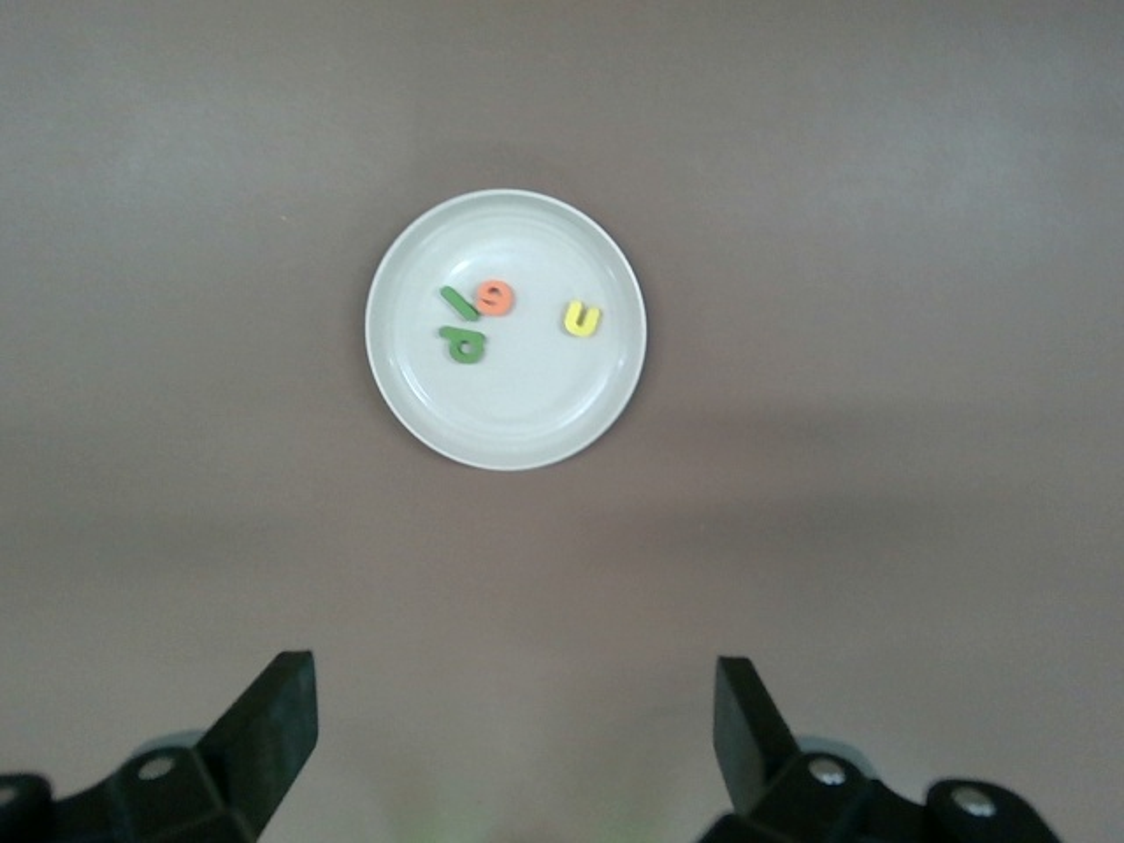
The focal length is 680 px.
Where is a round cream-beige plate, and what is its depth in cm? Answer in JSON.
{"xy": [525, 396], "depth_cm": 51.4}
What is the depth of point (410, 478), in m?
0.527
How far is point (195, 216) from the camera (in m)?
0.473
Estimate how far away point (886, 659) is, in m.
0.589
